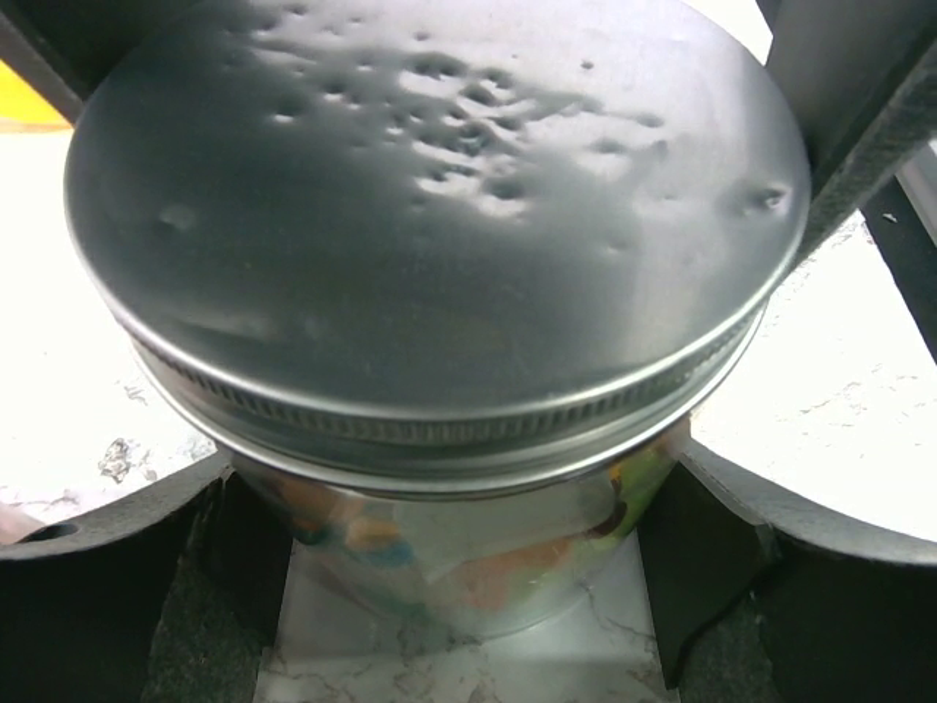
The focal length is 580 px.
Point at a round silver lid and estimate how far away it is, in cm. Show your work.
Position in the image: (388, 235)
Edge pixels: (78, 243), (797, 243)
Size in pixels = 797 - 78 = 719 px
Actual size ≈ 7.0 cm
Depth = focal length * actual size / size in pixels = 580 * 7.0 / 719 = 5.6 cm
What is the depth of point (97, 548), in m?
0.065
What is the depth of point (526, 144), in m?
0.063
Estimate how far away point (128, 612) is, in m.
0.069
